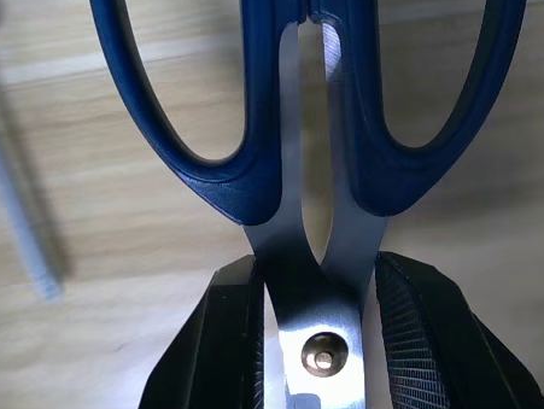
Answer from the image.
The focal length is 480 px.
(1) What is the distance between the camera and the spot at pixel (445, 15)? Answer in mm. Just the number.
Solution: 131
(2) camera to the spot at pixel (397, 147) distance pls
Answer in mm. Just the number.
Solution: 84
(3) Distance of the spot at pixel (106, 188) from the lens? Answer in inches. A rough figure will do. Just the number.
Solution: 6
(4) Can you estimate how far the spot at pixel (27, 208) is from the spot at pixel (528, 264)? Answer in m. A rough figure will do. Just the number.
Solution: 0.15
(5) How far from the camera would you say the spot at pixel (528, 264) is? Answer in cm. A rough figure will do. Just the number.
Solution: 14
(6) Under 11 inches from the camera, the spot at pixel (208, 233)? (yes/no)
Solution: yes
